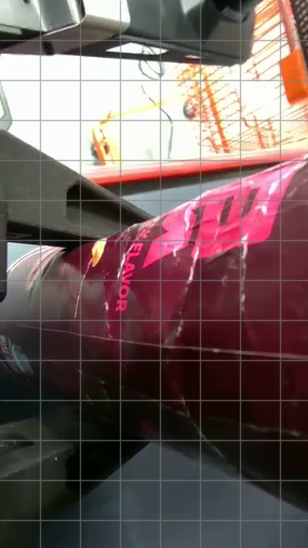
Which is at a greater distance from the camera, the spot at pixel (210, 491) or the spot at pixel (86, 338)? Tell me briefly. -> The spot at pixel (210, 491), it's more distant.
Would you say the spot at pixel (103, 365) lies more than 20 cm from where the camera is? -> No
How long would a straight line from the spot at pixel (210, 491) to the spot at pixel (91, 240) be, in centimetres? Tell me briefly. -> About 23.6 cm.
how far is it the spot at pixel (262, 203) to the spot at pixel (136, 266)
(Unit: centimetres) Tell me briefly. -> They're about 2.6 cm apart.
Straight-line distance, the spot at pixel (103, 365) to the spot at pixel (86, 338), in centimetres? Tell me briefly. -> That's roughly 0.8 cm.
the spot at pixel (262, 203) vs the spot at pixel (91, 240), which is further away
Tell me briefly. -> The spot at pixel (91, 240).
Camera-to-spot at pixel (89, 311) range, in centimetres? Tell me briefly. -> I'd estimate 7.5 cm.
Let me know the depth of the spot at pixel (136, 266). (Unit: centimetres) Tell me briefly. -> It's 6.7 cm away.
